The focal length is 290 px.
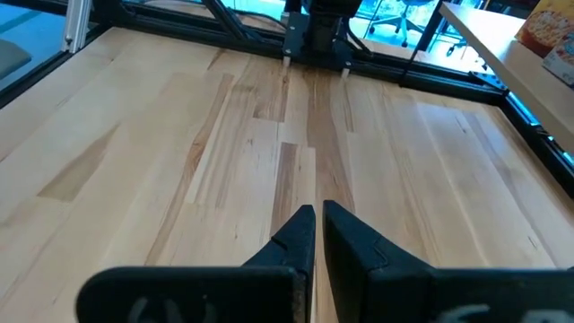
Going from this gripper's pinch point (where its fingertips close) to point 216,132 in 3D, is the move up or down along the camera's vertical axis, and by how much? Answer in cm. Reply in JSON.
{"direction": "up", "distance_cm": 5.4}

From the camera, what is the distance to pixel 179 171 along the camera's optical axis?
0.310 metres

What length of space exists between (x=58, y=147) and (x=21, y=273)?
13.7 cm

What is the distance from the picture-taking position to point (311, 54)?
505mm

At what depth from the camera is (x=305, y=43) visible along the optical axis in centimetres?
52.1

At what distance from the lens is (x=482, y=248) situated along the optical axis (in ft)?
1.023

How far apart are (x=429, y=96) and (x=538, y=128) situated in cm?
17.7

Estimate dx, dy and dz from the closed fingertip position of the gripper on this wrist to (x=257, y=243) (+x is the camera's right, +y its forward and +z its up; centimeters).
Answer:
(-4.3, 15.9, -5.8)

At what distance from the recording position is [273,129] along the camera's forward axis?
15.22 inches

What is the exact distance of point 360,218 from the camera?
1.021ft

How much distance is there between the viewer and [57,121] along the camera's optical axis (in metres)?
0.327

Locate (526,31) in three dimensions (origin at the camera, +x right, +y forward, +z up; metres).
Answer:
(0.284, 0.350, 0.157)

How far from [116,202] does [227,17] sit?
0.358m

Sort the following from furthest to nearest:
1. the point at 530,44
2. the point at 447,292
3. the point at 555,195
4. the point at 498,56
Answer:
the point at 555,195
the point at 530,44
the point at 498,56
the point at 447,292

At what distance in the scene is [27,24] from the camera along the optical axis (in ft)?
1.476

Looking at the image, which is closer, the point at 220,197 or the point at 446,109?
the point at 220,197

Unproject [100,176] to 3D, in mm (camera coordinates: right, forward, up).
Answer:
(-192, 287, -16)

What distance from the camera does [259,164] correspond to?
0.339 meters

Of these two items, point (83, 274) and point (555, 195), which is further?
point (555, 195)

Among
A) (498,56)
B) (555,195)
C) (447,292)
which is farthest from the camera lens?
(555,195)

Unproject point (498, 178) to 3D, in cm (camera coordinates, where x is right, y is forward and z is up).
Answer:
(28.6, 40.1, -2.4)

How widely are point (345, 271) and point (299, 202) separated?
0.238 m

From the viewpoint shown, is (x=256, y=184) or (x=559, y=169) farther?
(x=559, y=169)

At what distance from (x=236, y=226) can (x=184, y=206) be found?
0.180 ft

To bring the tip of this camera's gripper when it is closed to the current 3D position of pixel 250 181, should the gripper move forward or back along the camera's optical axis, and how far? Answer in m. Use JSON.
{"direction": "forward", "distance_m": 0.209}

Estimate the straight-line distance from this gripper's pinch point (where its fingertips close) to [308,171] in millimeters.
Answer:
236

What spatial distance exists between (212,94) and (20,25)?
32.6cm
